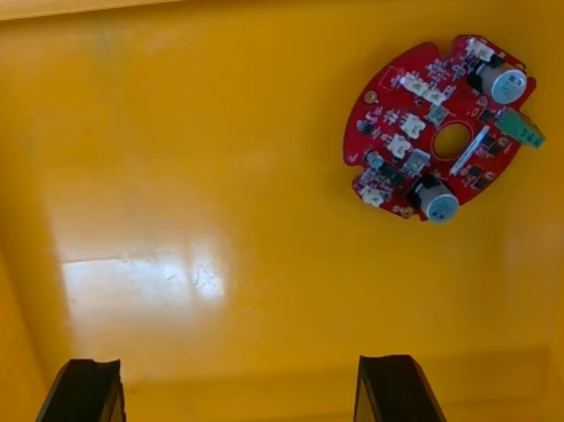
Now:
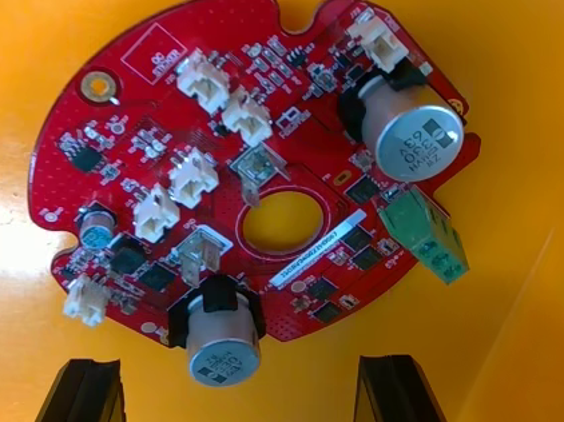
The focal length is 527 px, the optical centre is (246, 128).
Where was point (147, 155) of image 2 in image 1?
[391, 121]
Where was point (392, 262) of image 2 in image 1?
[507, 149]
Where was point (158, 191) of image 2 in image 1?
[398, 136]
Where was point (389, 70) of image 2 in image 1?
[488, 60]
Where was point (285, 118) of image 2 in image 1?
[446, 91]
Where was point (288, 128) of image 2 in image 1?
[447, 95]
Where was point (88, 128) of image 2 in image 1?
[367, 115]
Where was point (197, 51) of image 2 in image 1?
[407, 72]
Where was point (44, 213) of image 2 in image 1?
[350, 158]
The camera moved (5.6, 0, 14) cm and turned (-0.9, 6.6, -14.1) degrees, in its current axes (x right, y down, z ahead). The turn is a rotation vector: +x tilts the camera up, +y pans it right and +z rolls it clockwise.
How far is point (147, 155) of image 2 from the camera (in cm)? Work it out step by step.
Match in image 1: (391, 121)
Lens distortion: small
Without the rotation = (391, 121) rotated by (0.9, -6.6, 14.1) degrees = (326, 140)
Parallax in x = 326 - 147 = 179 px
Pixels from centre = 326 - 246 = 80 px
Depth = (focal length × move right - pixels from centre × move ahead) / parallax = (527 × 5.6 - 80 × 14) / 179 = (2951.2 - 1120) / 179 = 1831.2 / 179 = 10.2 cm
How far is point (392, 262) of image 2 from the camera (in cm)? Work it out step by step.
Match in image 1: (507, 149)
Lens distortion: small
Without the rotation = (507, 149) rotated by (0.9, -6.6, 14.1) degrees = (424, 193)
Parallax in y = 193 - 262 = -69 px
Pixels from centre = 193 - 128 = 65 px
Depth = (focal length × move down - pixels from centre × move ahead) / parallax = (527 × 0 - 65 × 14) / (-69) = (0 - 910) / (-69) = -910 / (-69) = 13.2 cm
